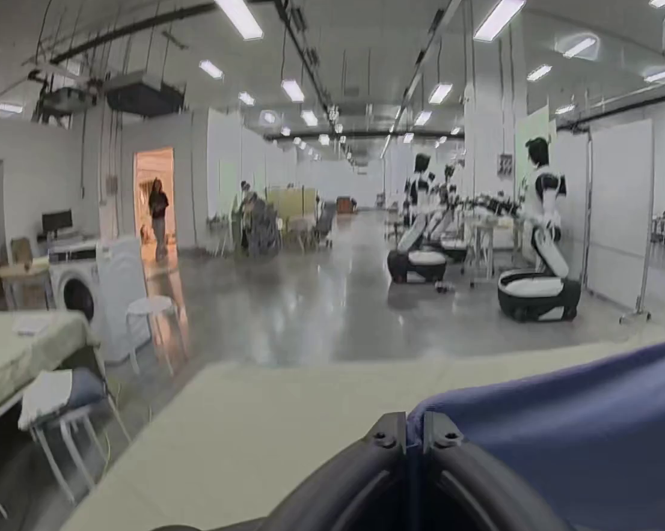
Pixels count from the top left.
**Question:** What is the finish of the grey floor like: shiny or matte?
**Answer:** Shiny and reflective

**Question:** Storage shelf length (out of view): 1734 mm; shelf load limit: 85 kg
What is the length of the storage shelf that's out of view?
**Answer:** The storage shelf is 1734 mm long.

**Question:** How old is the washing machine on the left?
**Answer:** The photo can't show how old the washing machine is.

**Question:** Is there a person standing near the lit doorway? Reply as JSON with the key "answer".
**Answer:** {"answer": "yes"}

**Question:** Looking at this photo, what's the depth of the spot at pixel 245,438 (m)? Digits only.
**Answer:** 0.78

